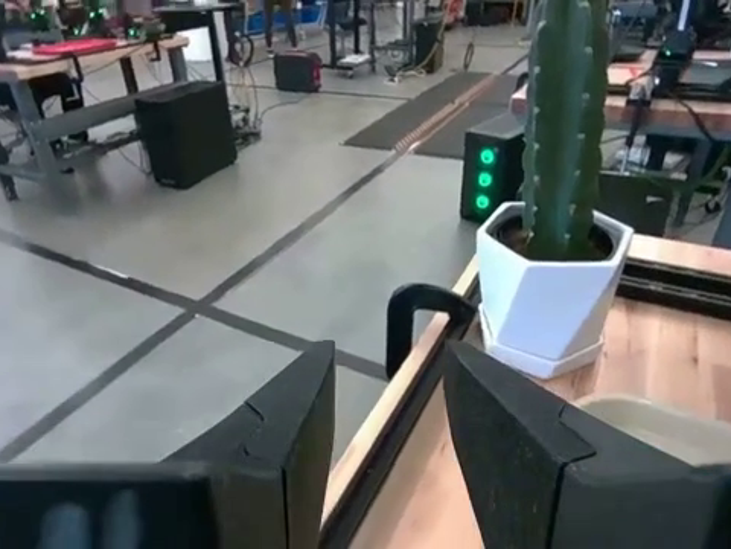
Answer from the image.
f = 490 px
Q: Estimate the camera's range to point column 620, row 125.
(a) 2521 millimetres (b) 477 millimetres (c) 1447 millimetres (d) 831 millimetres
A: c
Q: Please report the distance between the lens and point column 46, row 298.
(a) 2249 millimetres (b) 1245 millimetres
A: a
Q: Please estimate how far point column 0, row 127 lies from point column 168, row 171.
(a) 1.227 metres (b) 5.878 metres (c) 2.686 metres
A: a
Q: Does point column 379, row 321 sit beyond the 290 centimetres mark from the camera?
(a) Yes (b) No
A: b
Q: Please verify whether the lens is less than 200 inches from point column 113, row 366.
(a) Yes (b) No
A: a
